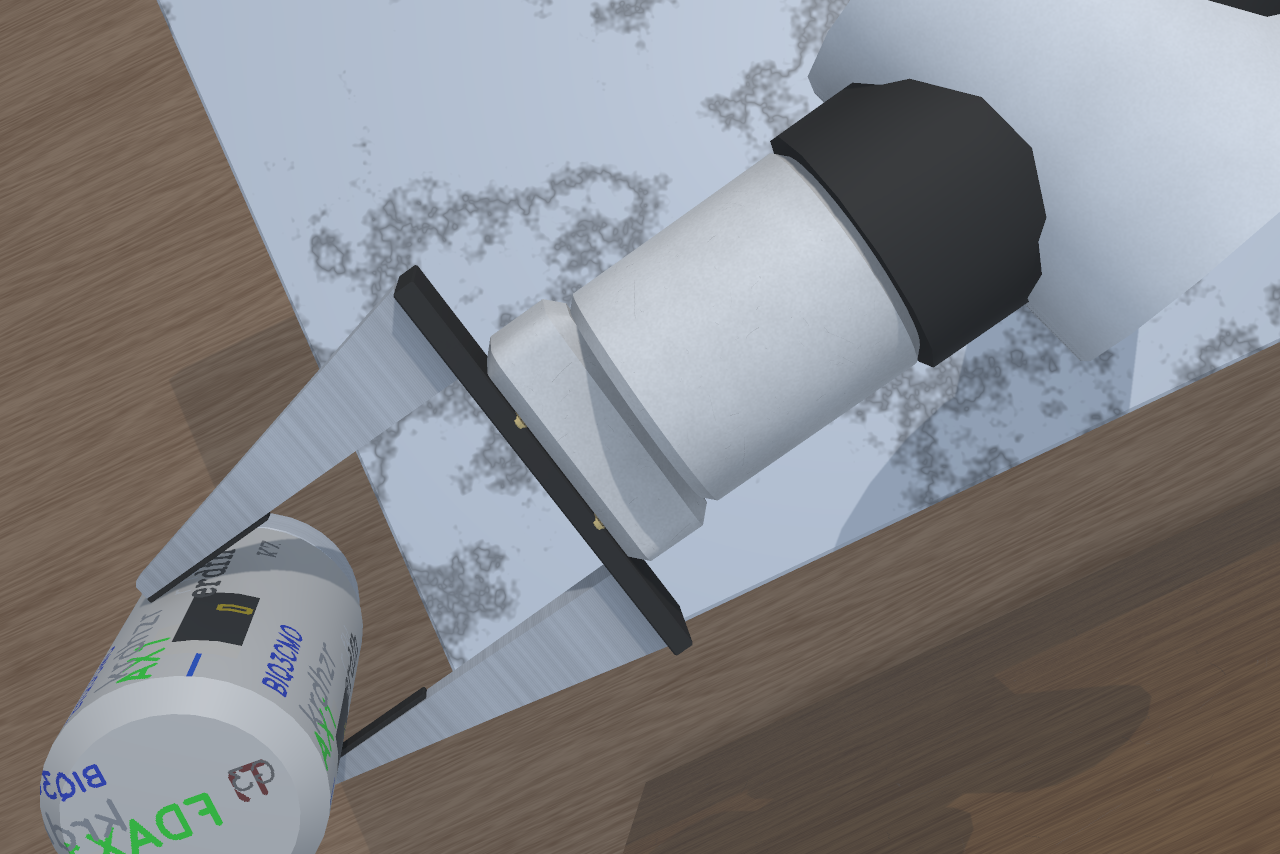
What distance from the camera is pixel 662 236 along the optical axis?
0.310m

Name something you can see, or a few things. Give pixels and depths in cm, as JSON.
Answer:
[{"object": "jar", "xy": [216, 709], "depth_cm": 27.5}]

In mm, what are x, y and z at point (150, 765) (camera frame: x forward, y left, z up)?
(276, 108, -75)

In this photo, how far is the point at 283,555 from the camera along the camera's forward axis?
0.348 m

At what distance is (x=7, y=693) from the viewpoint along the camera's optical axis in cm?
132.0

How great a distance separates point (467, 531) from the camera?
0.694 metres

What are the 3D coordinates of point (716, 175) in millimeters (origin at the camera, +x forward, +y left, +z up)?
(703, -43, 141)

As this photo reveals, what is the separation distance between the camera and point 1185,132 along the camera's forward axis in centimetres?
26.7

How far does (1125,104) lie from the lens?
0.886 ft

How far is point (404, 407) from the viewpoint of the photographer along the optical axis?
313 millimetres

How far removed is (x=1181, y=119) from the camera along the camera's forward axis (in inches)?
10.50

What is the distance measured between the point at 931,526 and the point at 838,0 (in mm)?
686

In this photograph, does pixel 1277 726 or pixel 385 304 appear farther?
pixel 1277 726

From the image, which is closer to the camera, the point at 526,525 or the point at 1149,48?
the point at 1149,48

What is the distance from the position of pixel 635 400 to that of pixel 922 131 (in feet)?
0.295

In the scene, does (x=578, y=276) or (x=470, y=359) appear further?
(x=578, y=276)

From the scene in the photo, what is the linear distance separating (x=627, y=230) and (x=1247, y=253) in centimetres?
33.8

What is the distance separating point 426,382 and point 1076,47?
0.169 meters
